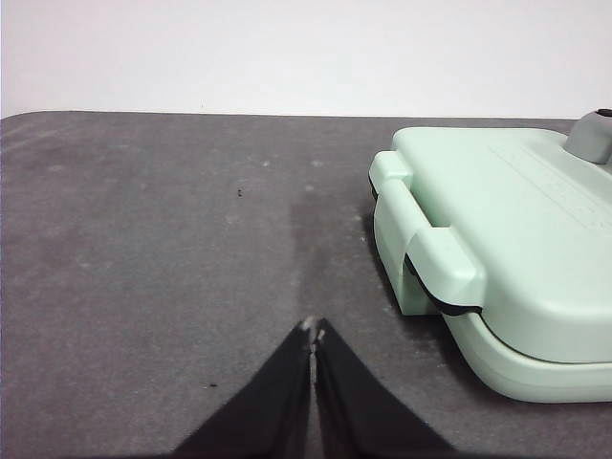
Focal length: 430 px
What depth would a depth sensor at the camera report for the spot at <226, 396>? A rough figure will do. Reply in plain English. Roughly 245 mm from the viewpoint.
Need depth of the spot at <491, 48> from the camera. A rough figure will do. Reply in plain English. The camera is 695 mm from the spot at <491, 48>.
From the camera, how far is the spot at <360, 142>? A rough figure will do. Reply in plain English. It's about 613 mm away.
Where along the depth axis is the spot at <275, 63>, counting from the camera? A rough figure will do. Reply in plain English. Its depth is about 671 mm.
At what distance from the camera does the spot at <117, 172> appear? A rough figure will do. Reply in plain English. Roughly 489 mm.
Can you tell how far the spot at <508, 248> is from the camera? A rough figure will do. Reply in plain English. The depth is 231 mm.
